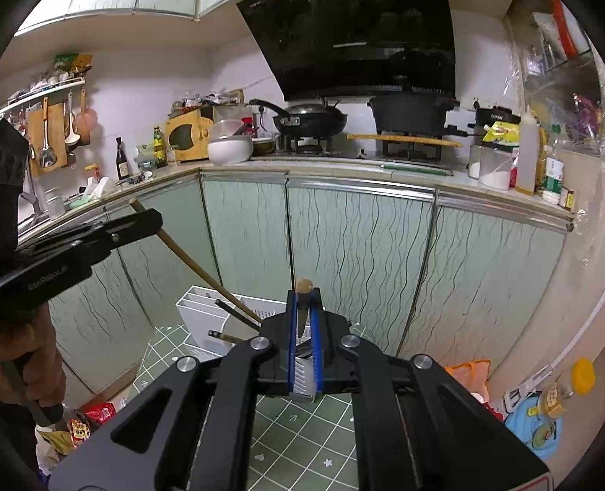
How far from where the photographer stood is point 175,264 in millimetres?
909

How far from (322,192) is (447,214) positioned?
1.174 ft

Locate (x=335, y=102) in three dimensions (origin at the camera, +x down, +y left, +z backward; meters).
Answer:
(-0.741, -0.173, -1.048)

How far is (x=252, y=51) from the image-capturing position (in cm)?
110.8

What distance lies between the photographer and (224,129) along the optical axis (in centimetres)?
80.4

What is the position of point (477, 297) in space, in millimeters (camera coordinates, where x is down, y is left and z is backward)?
(154, -504, -530)

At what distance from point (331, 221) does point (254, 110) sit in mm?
1034

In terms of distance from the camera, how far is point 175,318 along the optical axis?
94.9 centimetres

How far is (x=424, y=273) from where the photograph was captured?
1.956 ft

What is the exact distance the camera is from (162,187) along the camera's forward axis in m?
0.781

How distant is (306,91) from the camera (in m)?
1.046

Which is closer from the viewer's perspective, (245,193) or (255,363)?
(255,363)

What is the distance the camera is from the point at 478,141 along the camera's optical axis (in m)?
0.592

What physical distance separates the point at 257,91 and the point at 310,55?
527 millimetres

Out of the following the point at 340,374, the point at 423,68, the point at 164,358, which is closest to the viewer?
the point at 340,374

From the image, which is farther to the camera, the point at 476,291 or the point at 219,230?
the point at 219,230

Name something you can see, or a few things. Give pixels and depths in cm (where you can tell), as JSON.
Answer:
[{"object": "long wooden-handled utensil", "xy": [195, 264]}, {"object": "white rack", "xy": [203, 318], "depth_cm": 33.8}, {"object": "wooden-tipped utensil", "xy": [303, 303], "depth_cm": 11.7}]

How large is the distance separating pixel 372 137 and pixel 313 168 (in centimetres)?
23.7
